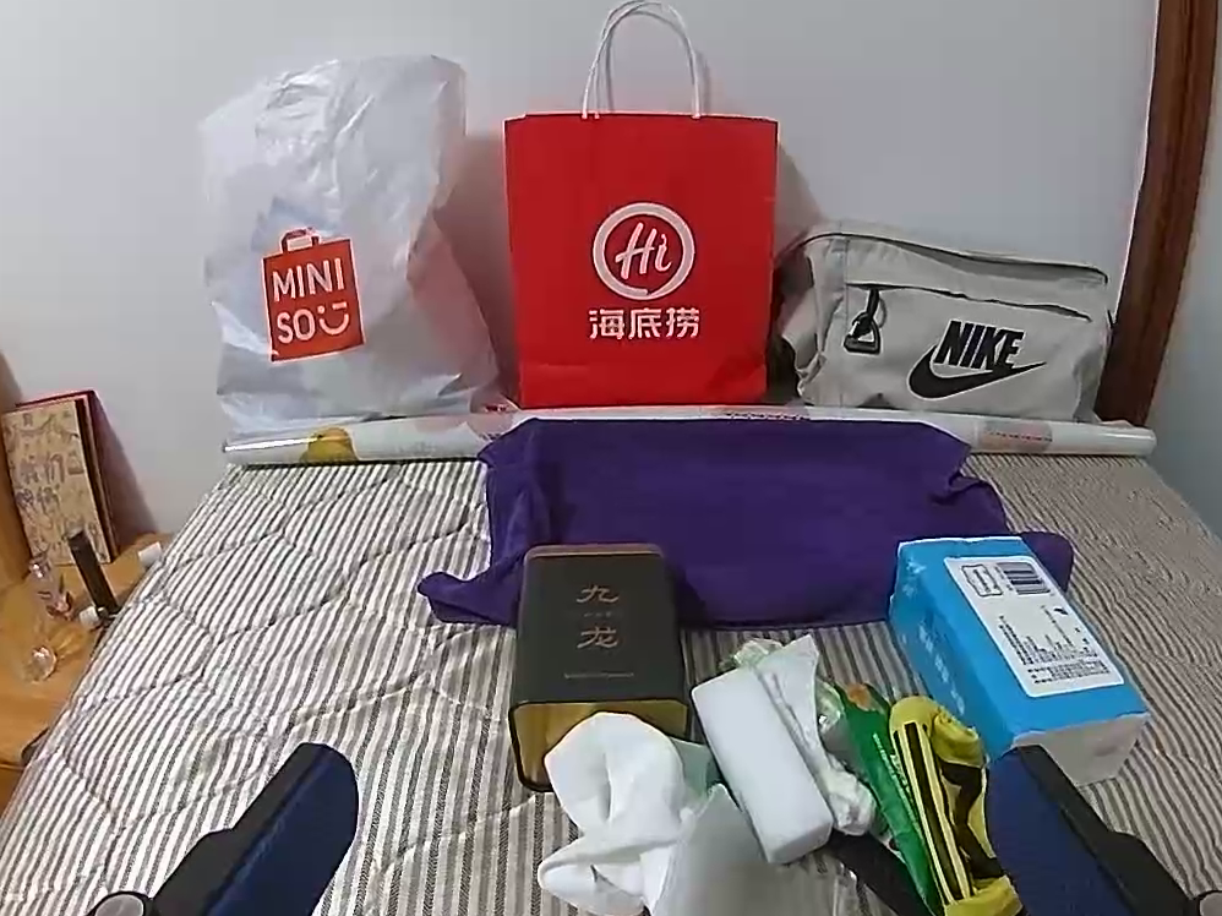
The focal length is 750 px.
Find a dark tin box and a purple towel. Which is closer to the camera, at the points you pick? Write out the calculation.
Dark tin box: pixel (601, 659), depth ≈ 33.4 cm
Purple towel: pixel (748, 506), depth ≈ 56.2 cm
Compare the depths: 33.4 < 56.2
Answer: dark tin box
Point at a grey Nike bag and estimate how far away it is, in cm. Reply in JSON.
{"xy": [950, 328], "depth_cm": 64.0}
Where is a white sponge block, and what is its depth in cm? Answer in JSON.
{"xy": [763, 757], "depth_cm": 30.0}
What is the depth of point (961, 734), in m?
0.307
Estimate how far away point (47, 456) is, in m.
0.688
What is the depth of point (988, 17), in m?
0.599
